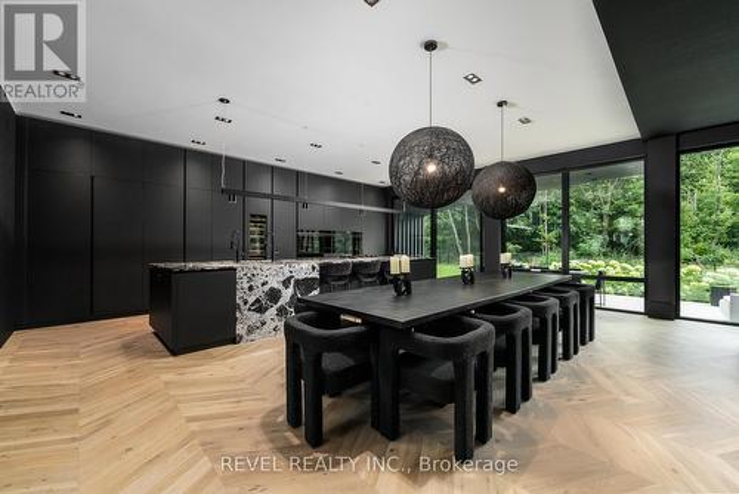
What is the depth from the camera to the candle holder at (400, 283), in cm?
260.8
